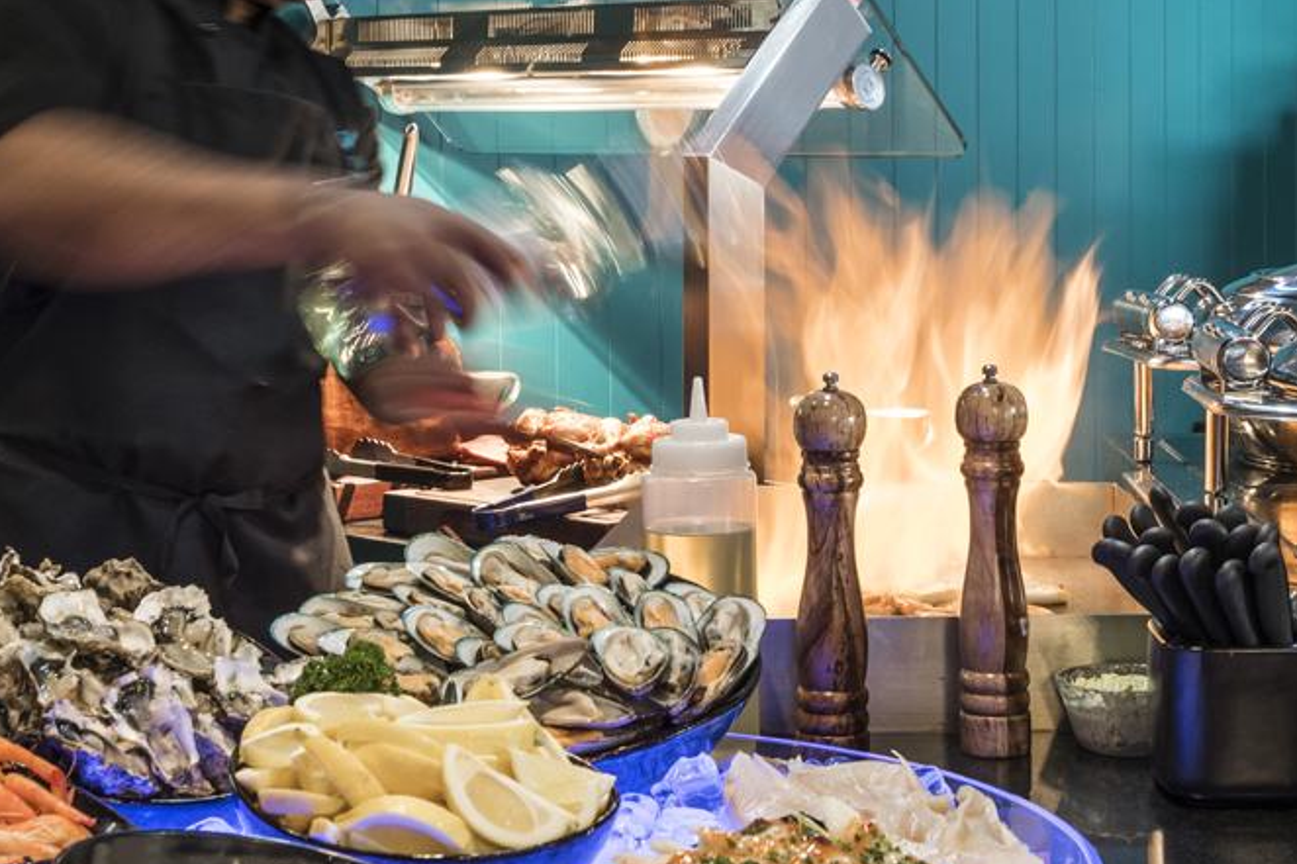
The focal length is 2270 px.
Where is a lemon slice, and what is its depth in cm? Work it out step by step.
Position in the image: (500, 804)
Endpoints: (445, 770), (559, 837)
Span in the image = √((559 − 445)² + (837 − 770)²) = 132 px
Physical span ≈ 6.6 cm
Distance = focal length × physical span / span in the image = 2270 × 6.6 / 132 = 113.5 cm
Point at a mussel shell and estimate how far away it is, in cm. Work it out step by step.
Position in the image: (522, 669)
Endpoints: (445, 690), (584, 653)
Span in the image = √((584 − 445)² + (690 − 653)²) = 144 px
Physical span ≈ 8.4 cm
Distance = focal length × physical span / span in the image = 2270 × 8.4 / 144 = 132.4 cm
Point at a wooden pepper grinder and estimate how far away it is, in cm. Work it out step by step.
Position in the image: (992, 576)
Endpoints: (988, 365), (996, 753)
Span in the image = √((996 − 988)² + (753 − 365)²) = 388 px
Physical span ≈ 28.3 cm
Distance = focal length × physical span / span in the image = 2270 × 28.3 / 388 = 165.6 cm
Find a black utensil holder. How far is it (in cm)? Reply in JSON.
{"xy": [1247, 723], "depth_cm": 153.8}
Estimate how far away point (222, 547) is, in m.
1.86
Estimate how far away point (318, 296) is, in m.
1.86
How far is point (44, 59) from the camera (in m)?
1.73
